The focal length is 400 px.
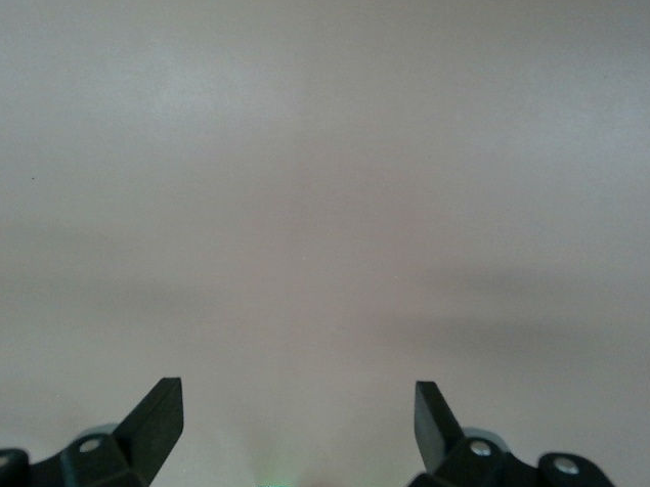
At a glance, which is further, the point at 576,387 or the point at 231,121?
the point at 576,387

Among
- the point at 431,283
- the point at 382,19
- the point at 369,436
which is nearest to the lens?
the point at 382,19

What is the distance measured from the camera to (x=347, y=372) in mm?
595

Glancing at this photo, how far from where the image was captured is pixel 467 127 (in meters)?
0.516

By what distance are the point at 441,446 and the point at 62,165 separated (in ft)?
2.073

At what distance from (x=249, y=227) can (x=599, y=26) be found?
514 mm

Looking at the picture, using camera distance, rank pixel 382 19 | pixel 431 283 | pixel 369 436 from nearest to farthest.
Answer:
pixel 382 19 → pixel 431 283 → pixel 369 436

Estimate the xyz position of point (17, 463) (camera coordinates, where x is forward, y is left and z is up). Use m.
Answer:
(0.098, 0.076, -0.055)

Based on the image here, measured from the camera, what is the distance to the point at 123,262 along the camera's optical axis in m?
0.587

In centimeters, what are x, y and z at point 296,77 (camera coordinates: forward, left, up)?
(51.9, 3.7, 21.8)

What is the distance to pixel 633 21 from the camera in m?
0.477

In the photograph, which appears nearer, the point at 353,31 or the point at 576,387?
the point at 353,31

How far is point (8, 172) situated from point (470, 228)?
0.663 m

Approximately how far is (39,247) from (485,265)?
654 mm

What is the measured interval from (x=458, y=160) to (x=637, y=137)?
8.95 inches

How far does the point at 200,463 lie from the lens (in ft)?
2.124

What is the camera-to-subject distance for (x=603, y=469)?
0.593 meters

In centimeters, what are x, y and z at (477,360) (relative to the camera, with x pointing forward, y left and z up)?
(57.5, -22.3, -17.2)

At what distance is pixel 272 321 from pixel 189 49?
392 mm

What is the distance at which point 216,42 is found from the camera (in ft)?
1.697

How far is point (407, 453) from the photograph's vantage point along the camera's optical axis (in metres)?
0.614

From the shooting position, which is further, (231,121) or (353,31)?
(231,121)

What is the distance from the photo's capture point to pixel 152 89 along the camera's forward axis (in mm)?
535
